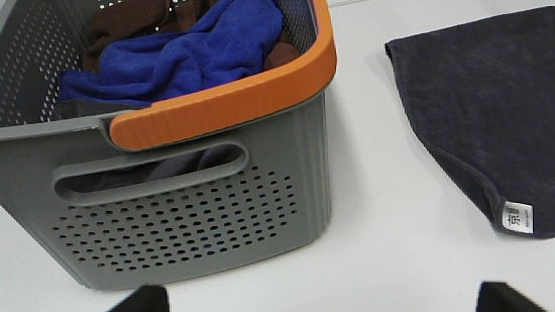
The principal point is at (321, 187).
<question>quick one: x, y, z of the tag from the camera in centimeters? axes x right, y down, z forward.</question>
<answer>(16.7, 2.3, 42.7)</answer>
